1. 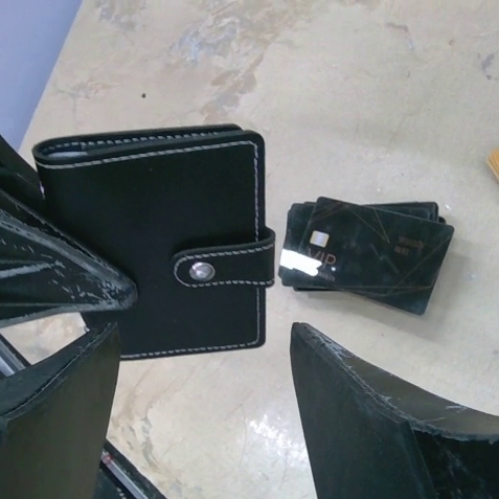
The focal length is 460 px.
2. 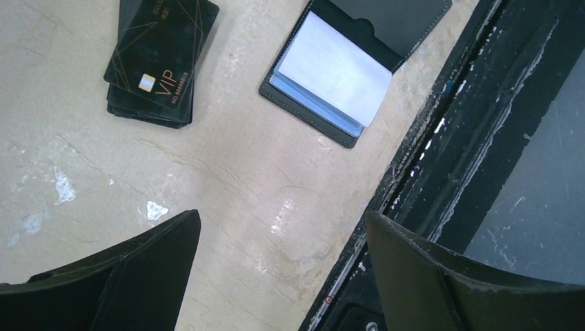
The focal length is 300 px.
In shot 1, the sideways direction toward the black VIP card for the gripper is right.
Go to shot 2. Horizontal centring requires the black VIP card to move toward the right.
